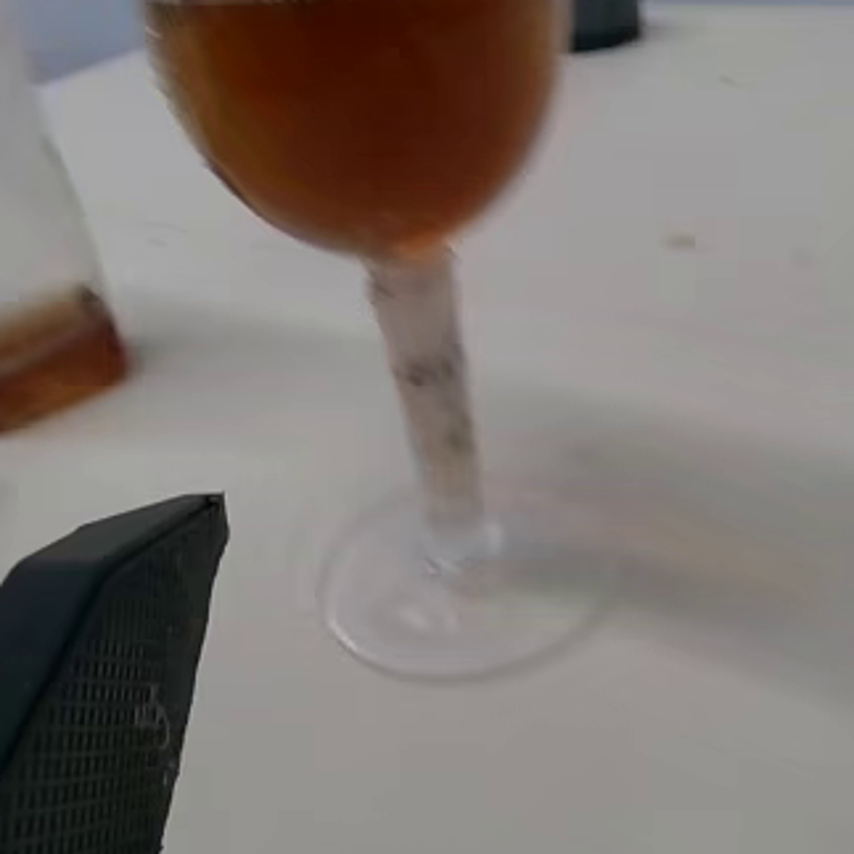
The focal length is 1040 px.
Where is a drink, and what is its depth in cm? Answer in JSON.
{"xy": [358, 70], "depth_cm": 15.0}
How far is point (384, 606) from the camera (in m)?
0.23
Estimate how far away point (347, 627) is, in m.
0.22
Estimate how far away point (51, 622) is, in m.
0.07
